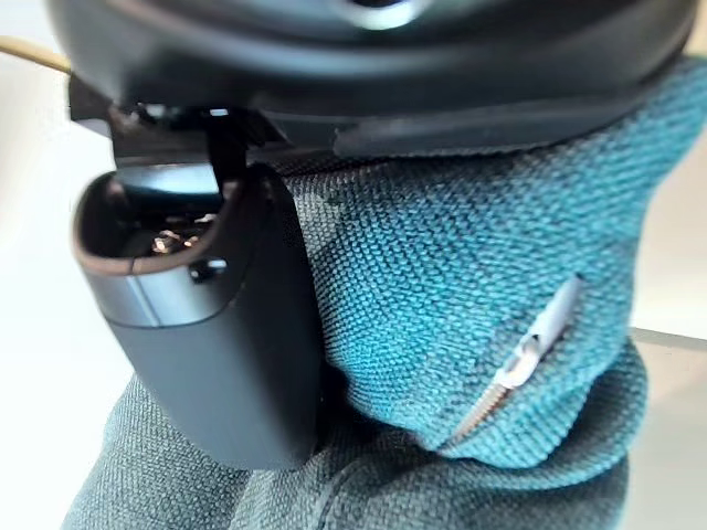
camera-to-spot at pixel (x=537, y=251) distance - 57 millimetres.
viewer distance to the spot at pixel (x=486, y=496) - 65 millimetres.
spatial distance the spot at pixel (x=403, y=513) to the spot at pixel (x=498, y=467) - 21 millimetres.
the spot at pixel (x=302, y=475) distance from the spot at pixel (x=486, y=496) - 38 millimetres.
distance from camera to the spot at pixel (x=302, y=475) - 73 millimetres.
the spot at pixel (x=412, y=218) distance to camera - 63 millimetres.
